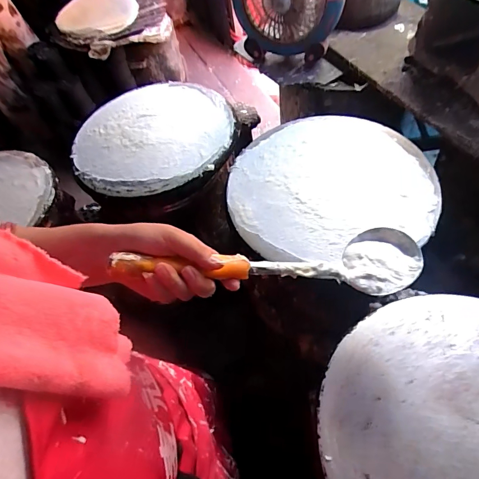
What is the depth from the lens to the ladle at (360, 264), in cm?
41.7
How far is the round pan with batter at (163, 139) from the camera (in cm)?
83.3
